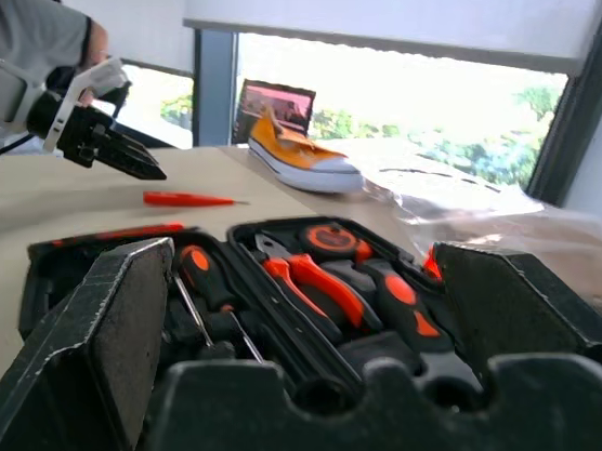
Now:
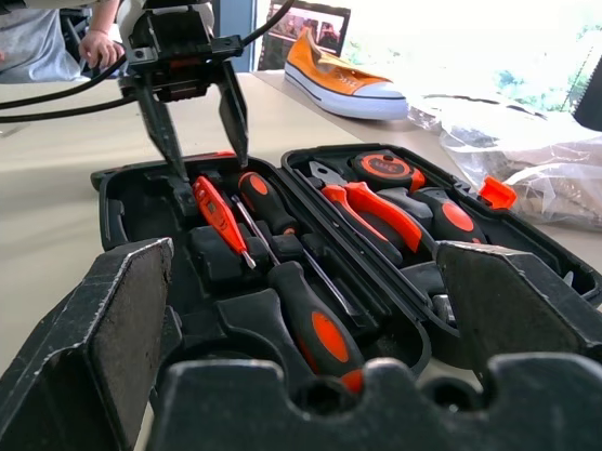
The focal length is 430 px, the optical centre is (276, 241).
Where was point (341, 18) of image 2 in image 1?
[308, 99]
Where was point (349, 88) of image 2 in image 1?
[306, 162]
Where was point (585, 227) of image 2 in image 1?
hidden
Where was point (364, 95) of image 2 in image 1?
[320, 169]
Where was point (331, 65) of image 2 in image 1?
[291, 141]
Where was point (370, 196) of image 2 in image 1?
[313, 269]
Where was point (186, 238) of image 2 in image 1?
hidden
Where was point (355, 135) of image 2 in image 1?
[311, 208]
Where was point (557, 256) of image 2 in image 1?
hidden
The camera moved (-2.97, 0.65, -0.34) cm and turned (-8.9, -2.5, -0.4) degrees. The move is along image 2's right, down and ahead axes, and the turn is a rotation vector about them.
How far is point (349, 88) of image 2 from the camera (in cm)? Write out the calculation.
Same point in image 1: (306, 162)
Lens distortion: small
With the camera's turn undone = (306, 162) rotated by (8.9, 2.5, 0.4) degrees = (327, 90)
Parallax in x = 327 - 349 = -22 px
Pixels from centre = 327 - 276 = 51 px
Depth = (focal length × move right - pixels from centre × move ahead) / parallax = (430 × (-2.97) - 51 × (-0.34)) / (-22) = (-1277.1 - (-17.34)) / (-22) = -1259.76 / (-22) = 57.3 cm
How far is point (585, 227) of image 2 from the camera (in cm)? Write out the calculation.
Same point in image 1: hidden, so can't triangulate
Estimated depth ≈ 37.9 cm
